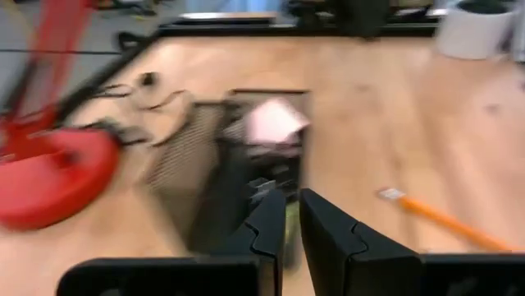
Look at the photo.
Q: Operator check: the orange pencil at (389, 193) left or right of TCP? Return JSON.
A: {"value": "right"}
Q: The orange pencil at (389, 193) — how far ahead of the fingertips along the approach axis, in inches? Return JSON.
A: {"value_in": 6.0}
